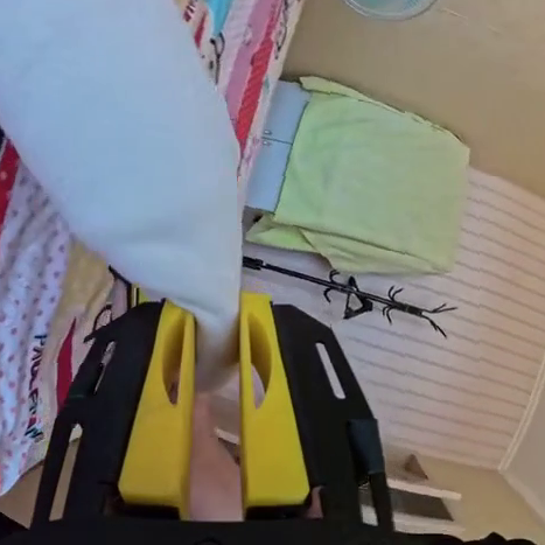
Query: How far away does the spot at pixel (270, 47) sit from the point where this was shot (metres)? Leave out the unit.
Result: 0.79
Query: What's the range from the camera to the spot at pixel (314, 79) (metres)? Leave out the unit.
Result: 1.74
Query: The spot at pixel (378, 95) is how far from the spot at pixel (226, 83) (metres)? Leave out the unit.
Result: 1.51
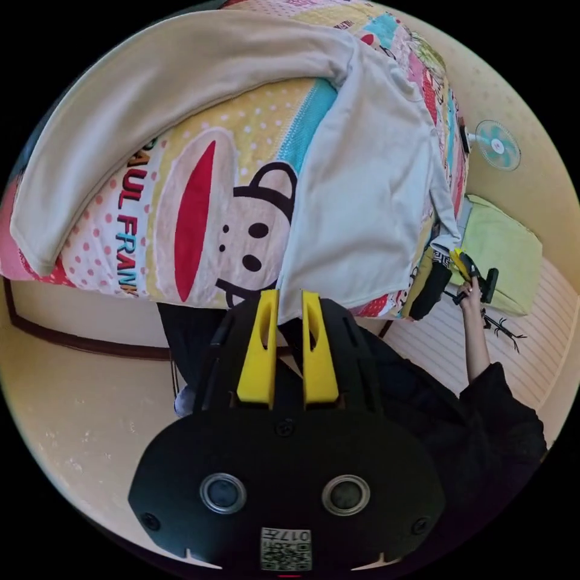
Query: How far away does the spot at pixel (266, 177) sit from the point where this was shot (metres)? Leave out the unit.
Result: 0.14
Query: What's the range from the camera to the spot at pixel (261, 393) (metres)? Leave out the unit.
Result: 0.06
Query: The spot at pixel (261, 393) is how far from the spot at pixel (399, 346) (metres)? Leave out the unit.
Result: 2.69
